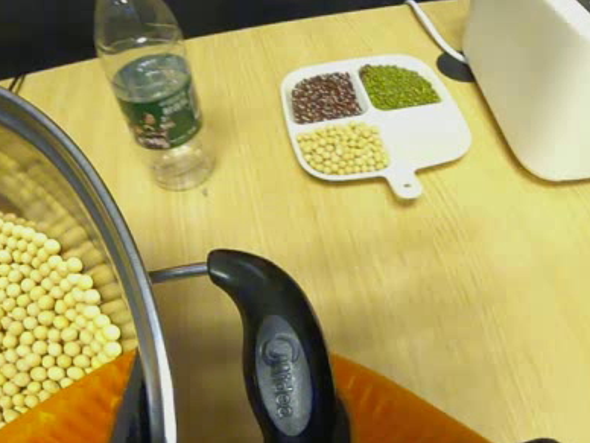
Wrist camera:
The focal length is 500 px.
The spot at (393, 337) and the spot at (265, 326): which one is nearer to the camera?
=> spot at (265, 326)
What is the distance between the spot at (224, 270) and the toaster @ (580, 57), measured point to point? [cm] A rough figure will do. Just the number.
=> 27
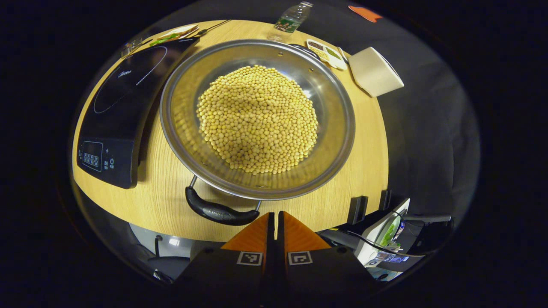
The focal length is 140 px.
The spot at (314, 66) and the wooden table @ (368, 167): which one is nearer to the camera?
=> spot at (314, 66)
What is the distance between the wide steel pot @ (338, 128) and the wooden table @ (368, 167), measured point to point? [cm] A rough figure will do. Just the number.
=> 18
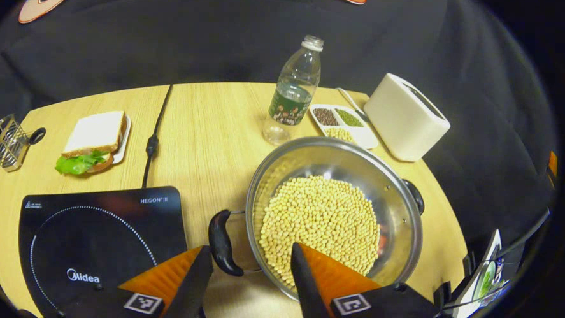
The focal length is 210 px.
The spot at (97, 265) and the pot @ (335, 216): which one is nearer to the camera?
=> spot at (97, 265)
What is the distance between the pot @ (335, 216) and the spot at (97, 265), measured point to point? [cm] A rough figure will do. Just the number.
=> 30
